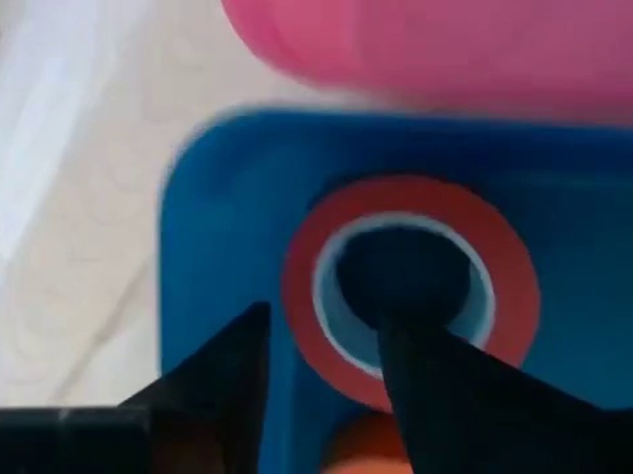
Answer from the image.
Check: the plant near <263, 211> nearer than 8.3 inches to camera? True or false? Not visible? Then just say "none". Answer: none
Is the red tape roll near <516, 285> or is the point at <210, 24> the farther one from the camera? Not visible? Then just say "none". Answer: The point at <210, 24>.
Next, the distance between the point at <554, 292> and the point at <491, 80>. Measure in inches. A rough figure will do. Answer: 2 inches.
